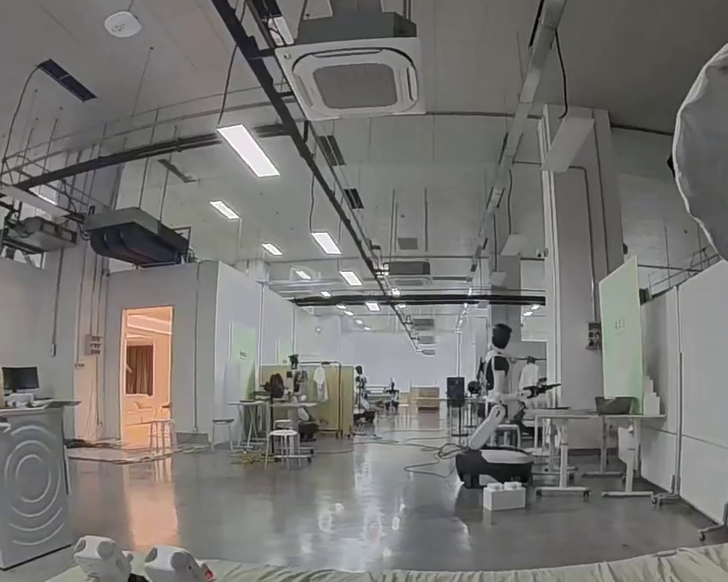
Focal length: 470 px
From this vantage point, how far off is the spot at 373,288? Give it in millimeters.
8516 mm
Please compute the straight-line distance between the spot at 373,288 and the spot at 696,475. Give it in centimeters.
643.9 cm
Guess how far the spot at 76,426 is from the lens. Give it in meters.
6.424 m
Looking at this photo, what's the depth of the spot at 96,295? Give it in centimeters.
743.4 cm
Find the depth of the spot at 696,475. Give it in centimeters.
260.8 cm
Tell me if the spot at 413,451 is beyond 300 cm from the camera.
yes
